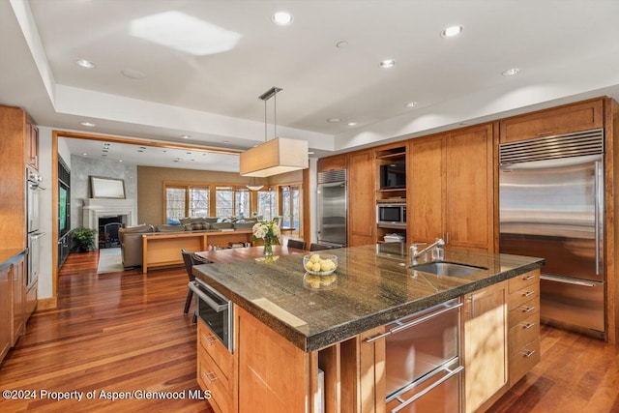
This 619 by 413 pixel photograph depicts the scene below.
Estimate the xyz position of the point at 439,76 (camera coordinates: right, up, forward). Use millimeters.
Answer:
(1322, 1317, 3082)

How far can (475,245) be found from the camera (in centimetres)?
384

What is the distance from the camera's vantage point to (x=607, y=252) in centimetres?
294

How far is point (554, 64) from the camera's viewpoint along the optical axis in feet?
9.22

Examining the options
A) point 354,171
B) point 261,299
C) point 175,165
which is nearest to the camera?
point 261,299

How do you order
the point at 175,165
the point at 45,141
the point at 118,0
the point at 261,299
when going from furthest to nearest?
the point at 175,165
the point at 45,141
the point at 118,0
the point at 261,299

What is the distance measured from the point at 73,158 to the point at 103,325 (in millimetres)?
7334

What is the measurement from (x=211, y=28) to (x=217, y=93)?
4.18ft

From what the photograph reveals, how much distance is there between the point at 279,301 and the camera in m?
1.41

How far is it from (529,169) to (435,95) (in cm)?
133

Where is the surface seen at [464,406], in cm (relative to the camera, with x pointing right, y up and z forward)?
(87, -113, 171)

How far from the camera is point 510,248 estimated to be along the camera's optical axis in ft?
11.6

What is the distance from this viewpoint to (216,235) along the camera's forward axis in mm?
6953

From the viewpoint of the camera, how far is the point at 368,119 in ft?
15.0

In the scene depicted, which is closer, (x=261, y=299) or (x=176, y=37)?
(x=261, y=299)

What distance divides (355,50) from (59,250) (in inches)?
242

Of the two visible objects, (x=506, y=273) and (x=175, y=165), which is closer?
(x=506, y=273)

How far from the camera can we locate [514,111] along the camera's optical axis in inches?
130

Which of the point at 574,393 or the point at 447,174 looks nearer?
the point at 574,393

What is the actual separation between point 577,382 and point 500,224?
1.73 metres

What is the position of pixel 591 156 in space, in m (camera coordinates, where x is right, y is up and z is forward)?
(2.74, 0.49, 2.94)

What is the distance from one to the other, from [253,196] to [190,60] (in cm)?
971

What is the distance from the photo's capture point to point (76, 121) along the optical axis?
355 centimetres
